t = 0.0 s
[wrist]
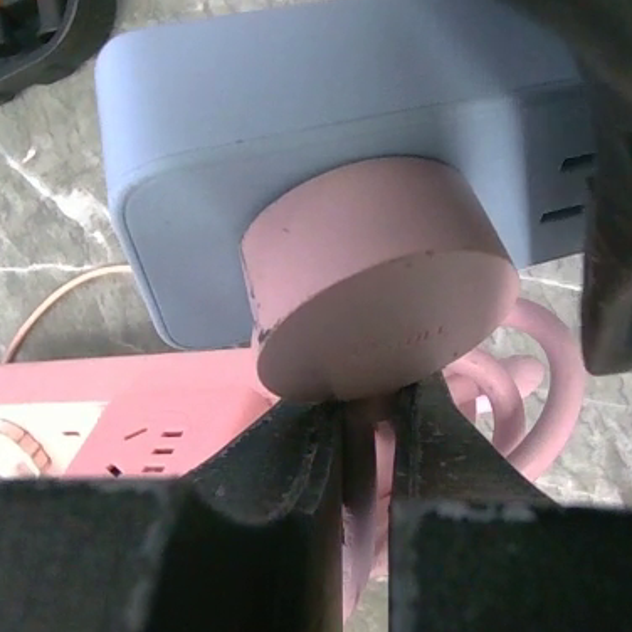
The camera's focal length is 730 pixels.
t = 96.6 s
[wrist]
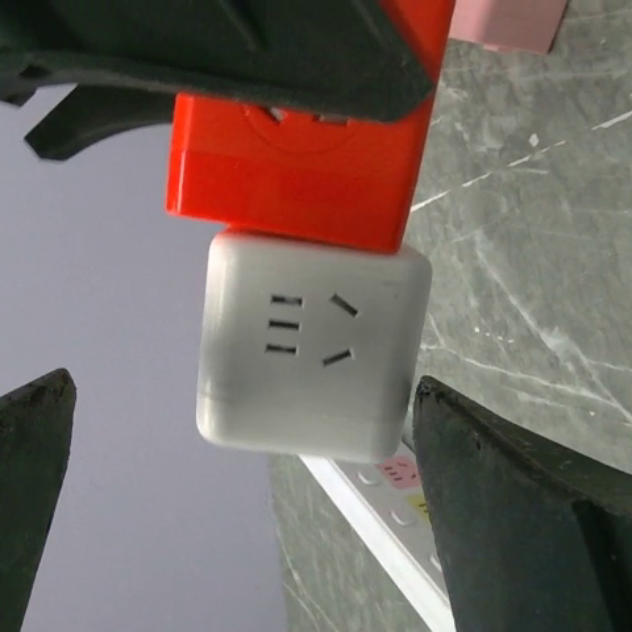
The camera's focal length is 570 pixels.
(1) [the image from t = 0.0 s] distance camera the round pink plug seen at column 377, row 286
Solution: ~8.4 centimetres
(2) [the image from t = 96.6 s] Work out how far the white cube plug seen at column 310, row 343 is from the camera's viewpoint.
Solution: ~14.2 centimetres
